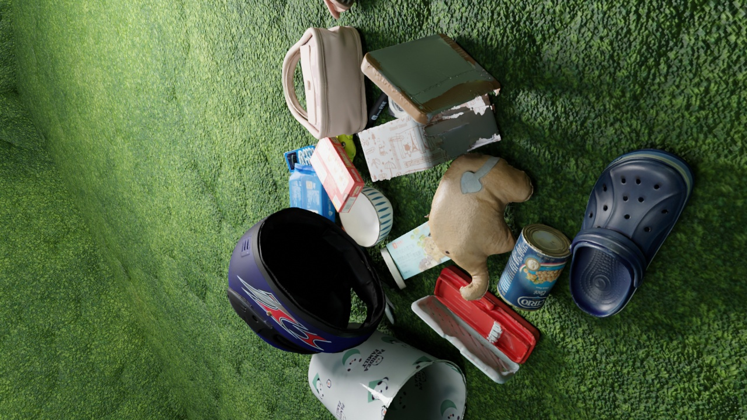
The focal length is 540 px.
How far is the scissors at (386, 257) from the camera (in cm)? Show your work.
Opposite edges: (344, 222), (393, 317)
Physical span parallel to the image plane ≈ 22.2 cm
Span in the image = √((393 − 344)² + (317 − 222)²) = 107 px
Distance = focal length × physical span ÷ span in the image = 540 × 22.2 ÷ 107 = 112.0 cm
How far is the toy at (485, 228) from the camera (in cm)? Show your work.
Opposite edges: (509, 164), (462, 297)
Physical span parallel to the image plane ≈ 21.5 cm
Span in the image = √((509 − 462)² + (297 − 164)²) = 141 px
Distance = focal length × physical span ÷ span in the image = 540 × 21.5 ÷ 141 = 82.3 cm
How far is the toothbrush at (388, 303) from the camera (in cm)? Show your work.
Opposite edges: (368, 254), (392, 324)
Physical span parallel to the image plane ≈ 15.5 cm
Span in the image = √((392 − 368)² + (324 − 254)²) = 74 px
Distance = focal length × physical span ÷ span in the image = 540 × 15.5 ÷ 74 = 113.1 cm
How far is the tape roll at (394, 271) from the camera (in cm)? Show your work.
Opposite edges: (382, 247), (404, 288)
Physical span parallel to the image plane ≈ 8.9 cm
Span in the image = √((404 − 382)² + (288 − 247)²) = 47 px
Distance = focal length × physical span ÷ span in the image = 540 × 8.9 ÷ 47 = 102.3 cm
